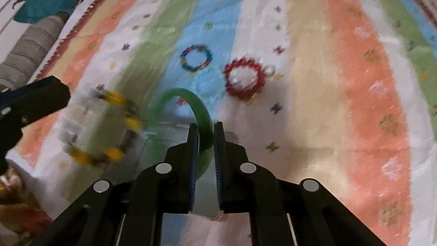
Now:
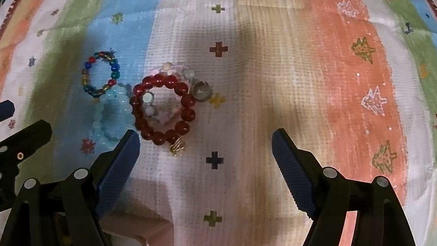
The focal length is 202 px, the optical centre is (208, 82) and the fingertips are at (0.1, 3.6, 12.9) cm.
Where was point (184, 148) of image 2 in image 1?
[257, 101]
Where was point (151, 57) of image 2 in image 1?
[236, 51]
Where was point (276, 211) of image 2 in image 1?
[314, 144]
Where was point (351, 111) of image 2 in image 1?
[362, 92]
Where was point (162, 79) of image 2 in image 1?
[245, 62]
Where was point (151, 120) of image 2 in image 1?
[235, 85]
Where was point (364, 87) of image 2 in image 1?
[372, 79]
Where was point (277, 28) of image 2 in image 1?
[314, 41]
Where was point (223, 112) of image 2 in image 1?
[281, 83]
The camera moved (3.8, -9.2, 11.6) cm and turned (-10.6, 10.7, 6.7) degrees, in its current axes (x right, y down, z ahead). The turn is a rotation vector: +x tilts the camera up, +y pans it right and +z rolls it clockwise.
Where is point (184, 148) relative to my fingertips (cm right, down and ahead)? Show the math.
Match in image 1: (257, 101)
Lens distortion: small
With the camera's turn undone = (257, 101) rotated by (10.6, -10.7, -6.7) degrees = (218, 60)
Disparity in y = 60 − 148 = -88 px
Pixels from centre = 60 − 82 = -22 px
Depth = (focal length × move down − pixels from centre × move ahead) ÷ disparity = (202 × (-9.2) − (-22) × 11.6) ÷ (-88) = (-1858.4 − (-255.2)) ÷ (-88) = -1603.2 ÷ (-88) = 18.2 cm
Right of the camera ≈ -2.3 cm
Down from the camera ≈ 6.2 cm
From the fingertips = (right, down, depth) − fingertips = (-2.3, 6.2, 18.2) − (0.1, 3.6, 12.9) = (-2.4, 2.6, 5.3) cm
If I closed now, would that point be between the fingertips? no
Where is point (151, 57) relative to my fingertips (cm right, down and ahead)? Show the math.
Match in image 1: (236, 51)
Lens distortion: small
With the camera's turn undone = (236, 51) rotated by (10.6, -10.7, -6.7) degrees = (192, 11)
Disparity in y = 11 − 57 = -46 px
Pixels from centre = 11 − 82 = -71 px
Depth = (focal length × move down − pixels from centre × move ahead) ÷ disparity = (202 × (-9.2) − (-71) × 11.6) ÷ (-46) = (-1858.4 − (-823.6)) ÷ (-46) = -1034.8 ÷ (-46) = 22.5 cm
Right of the camera ≈ -6.6 cm
Down from the camera ≈ -2.9 cm
From the fingertips = (right, down, depth) − fingertips = (-6.6, -2.9, 22.5) − (0.1, 3.6, 12.9) = (-6.7, -6.5, 9.6) cm
If I closed now, would that point be between the fingertips? no
